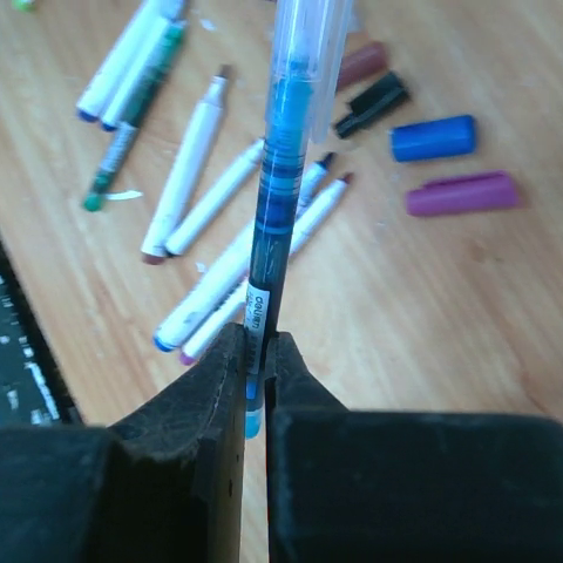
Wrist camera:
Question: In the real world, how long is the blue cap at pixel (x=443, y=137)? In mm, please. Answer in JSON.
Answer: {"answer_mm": 32}

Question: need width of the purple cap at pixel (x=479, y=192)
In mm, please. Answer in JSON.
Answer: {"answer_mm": 15}

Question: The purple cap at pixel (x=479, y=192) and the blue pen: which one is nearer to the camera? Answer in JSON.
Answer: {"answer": "blue pen"}

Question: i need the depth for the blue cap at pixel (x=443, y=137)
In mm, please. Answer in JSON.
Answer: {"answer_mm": 196}

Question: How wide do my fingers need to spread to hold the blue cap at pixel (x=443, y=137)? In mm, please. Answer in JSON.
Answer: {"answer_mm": 15}

